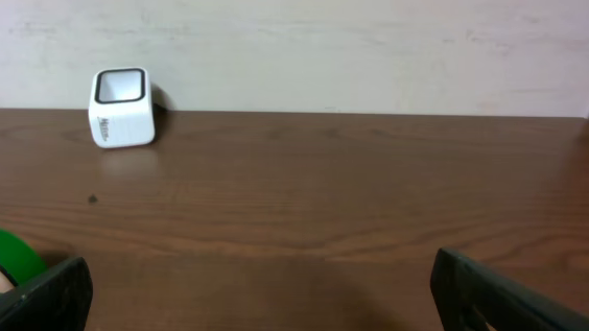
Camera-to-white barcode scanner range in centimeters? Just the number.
47.2
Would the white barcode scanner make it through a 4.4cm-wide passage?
no
